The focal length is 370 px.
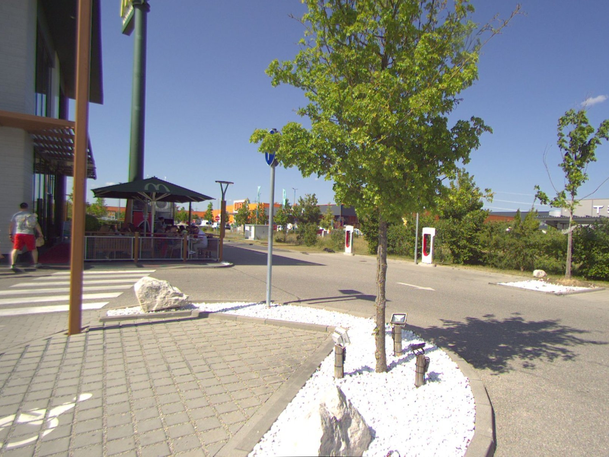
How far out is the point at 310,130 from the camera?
10.8ft

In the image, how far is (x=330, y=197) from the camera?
12.4 ft

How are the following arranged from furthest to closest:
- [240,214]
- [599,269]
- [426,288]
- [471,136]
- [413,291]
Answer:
1. [240,214]
2. [599,269]
3. [426,288]
4. [413,291]
5. [471,136]

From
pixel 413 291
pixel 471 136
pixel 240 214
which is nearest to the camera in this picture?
pixel 471 136

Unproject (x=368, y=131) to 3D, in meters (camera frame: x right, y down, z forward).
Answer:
(0.51, -0.73, 2.92)

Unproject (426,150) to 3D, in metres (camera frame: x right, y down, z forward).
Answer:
(1.31, -0.81, 3.98)

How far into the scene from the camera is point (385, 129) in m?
3.17

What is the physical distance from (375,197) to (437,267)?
1398 cm

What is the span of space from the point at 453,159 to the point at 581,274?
14517mm

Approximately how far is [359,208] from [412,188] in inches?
26.8

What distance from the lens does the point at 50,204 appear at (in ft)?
56.3

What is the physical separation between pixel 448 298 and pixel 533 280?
20.7 ft

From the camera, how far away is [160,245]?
15078 mm

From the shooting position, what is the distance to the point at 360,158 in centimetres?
330

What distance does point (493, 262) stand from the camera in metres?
18.6

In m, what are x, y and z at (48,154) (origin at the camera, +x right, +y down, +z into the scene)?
(-11.40, -3.15, 17.39)

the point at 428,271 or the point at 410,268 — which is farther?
the point at 410,268

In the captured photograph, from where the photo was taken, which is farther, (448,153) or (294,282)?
(294,282)

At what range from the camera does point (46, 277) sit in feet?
30.6

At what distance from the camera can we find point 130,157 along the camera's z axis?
89.7 feet

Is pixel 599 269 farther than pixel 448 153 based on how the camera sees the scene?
Yes

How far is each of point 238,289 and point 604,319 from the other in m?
7.28

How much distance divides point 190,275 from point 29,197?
8.35m
